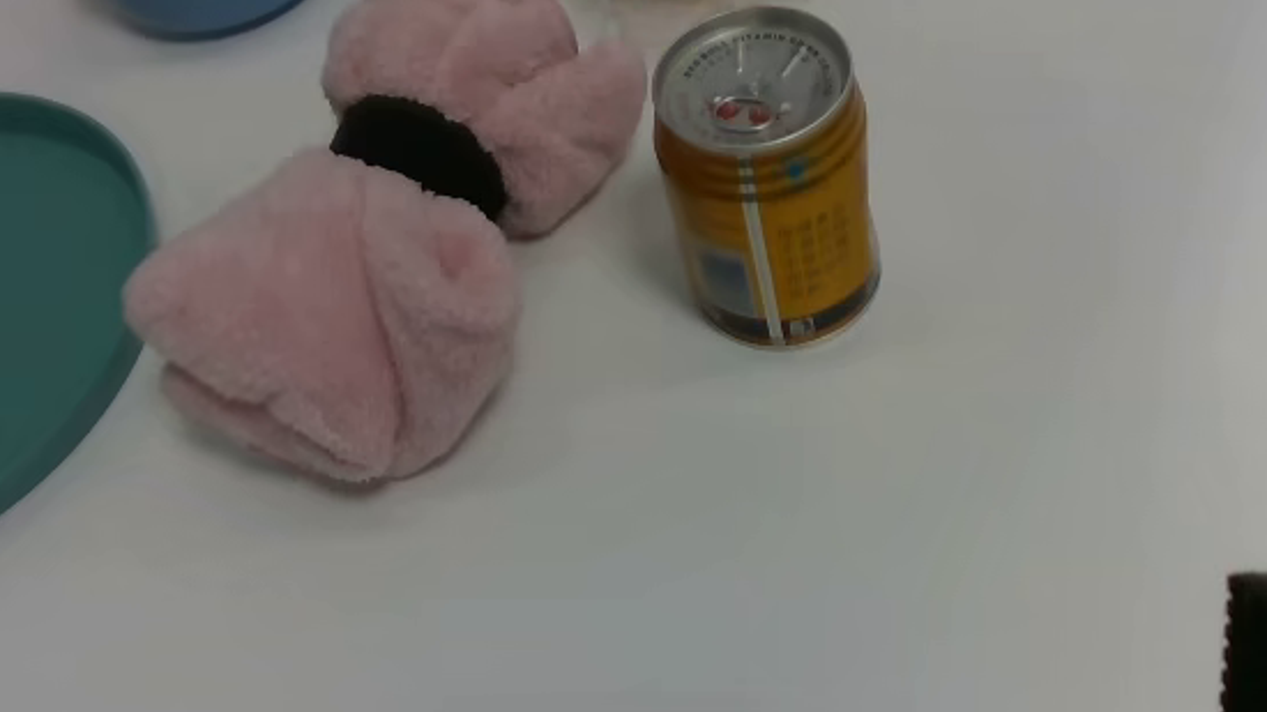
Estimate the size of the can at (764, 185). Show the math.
Physical span ≈ 10.0 cm
Endpoints: (750, 7), (778, 345)
Span in pixels = √((778 − 750)² + (345 − 7)²) = 339 px
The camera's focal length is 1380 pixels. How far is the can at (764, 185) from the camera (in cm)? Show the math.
Distance = focal length × physical span ÷ span in pixels = 1380 × 10.0 ÷ 339 = 40.7 cm
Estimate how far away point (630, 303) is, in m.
0.454
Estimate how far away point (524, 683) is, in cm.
37.5
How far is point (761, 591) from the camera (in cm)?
38.1
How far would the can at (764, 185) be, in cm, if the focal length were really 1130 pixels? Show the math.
Distance = focal length × physical span ÷ span in pixels = 1130 × 10.0 ÷ 339 = 33.3 cm
